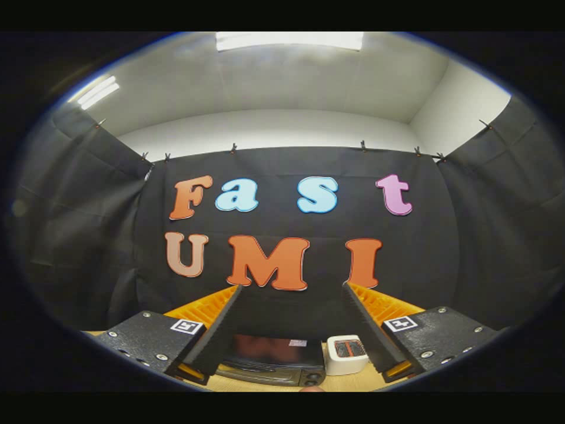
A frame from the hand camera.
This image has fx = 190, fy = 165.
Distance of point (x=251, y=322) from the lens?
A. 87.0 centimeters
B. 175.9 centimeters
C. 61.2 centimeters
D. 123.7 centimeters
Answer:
C
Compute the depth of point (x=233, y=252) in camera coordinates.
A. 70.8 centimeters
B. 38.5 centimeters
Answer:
A
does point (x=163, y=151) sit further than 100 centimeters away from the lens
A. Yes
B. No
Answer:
A
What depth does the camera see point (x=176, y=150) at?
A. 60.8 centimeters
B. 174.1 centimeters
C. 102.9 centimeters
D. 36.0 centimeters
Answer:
B
